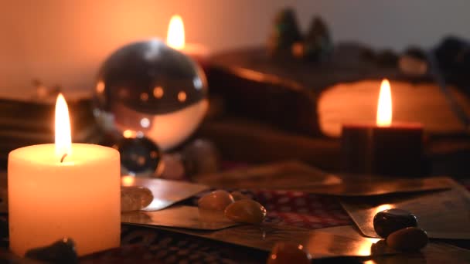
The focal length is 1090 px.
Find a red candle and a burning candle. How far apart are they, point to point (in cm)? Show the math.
Red candle: at (383, 143), depth ~ 83.0 cm
Burning candle: at (63, 193), depth ~ 57.3 cm
Offset across the image ~ 20.4 cm
Depth offset = 83.0 - 57.3 = 25.7 cm
Distance = sqrt(offset across the image**2 + depth offset**2) = sqrt(20.4**2 + 25.7**2) = 32.8 cm
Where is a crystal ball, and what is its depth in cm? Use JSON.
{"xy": [151, 93], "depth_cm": 83.1}
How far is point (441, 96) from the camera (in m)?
0.99
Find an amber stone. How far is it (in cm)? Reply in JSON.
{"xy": [407, 239], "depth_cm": 58.7}
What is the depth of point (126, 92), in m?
0.83
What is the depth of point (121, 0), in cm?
108.2
